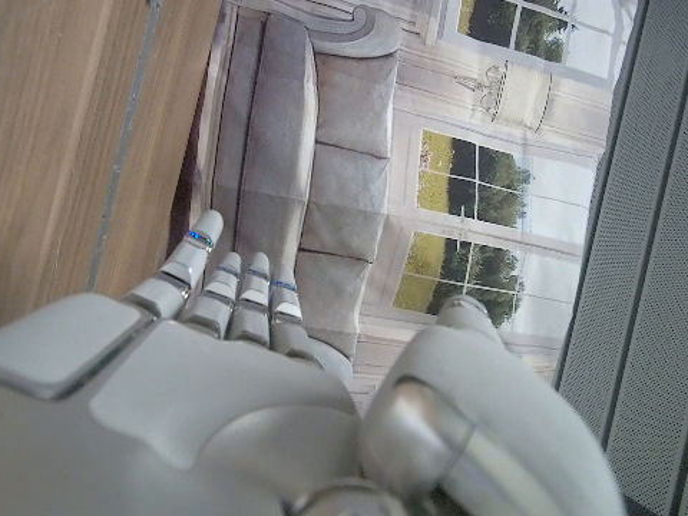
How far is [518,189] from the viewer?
2.310 feet

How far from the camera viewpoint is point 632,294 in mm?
1290

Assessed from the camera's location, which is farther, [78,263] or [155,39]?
[155,39]

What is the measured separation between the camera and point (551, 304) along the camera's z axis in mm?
737

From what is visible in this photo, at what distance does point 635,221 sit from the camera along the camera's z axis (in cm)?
135.1

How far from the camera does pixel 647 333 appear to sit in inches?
48.13

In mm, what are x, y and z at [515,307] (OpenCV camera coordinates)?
(339, 94, 702)

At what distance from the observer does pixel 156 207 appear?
0.428m

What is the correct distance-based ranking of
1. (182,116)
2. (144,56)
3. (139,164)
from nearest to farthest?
(144,56) < (139,164) < (182,116)

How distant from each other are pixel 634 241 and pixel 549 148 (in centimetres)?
87.3

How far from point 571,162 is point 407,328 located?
1.545ft

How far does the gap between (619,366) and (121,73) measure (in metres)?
1.593

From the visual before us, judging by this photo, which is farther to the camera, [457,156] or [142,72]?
[457,156]

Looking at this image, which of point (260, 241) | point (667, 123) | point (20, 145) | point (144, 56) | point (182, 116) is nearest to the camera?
point (20, 145)

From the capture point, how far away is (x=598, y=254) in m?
1.419

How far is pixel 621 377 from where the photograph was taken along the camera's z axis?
1.243 m

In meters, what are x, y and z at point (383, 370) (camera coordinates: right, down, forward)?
(0.074, 0.210, 0.655)

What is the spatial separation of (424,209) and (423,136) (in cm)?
13.3

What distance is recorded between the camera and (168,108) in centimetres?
37.3

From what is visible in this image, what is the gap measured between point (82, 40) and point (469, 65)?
26.81 inches

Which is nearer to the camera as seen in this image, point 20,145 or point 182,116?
point 20,145

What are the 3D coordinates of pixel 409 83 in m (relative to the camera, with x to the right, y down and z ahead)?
(0.119, -0.309, 0.645)

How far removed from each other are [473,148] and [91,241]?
66.7 centimetres
